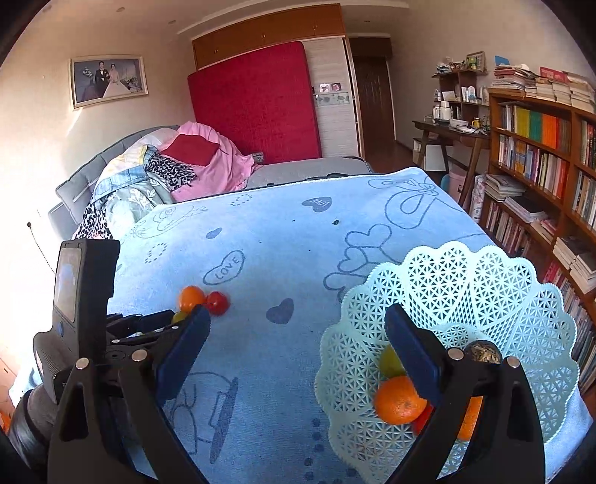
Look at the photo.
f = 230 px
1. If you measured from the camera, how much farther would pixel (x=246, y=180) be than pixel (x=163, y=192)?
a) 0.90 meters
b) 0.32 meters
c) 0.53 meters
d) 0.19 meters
a
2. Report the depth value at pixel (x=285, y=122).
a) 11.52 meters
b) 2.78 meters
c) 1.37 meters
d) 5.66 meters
b
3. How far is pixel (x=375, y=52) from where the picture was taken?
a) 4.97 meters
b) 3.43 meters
b
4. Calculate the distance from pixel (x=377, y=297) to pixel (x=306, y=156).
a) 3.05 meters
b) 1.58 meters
a
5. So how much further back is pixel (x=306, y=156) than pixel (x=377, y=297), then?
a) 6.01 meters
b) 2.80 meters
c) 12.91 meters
b
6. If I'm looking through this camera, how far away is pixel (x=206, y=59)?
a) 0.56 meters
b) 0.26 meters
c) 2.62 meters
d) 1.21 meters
c
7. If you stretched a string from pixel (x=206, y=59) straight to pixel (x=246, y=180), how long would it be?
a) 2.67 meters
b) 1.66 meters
a
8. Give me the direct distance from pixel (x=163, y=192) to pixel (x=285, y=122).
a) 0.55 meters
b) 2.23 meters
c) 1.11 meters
b
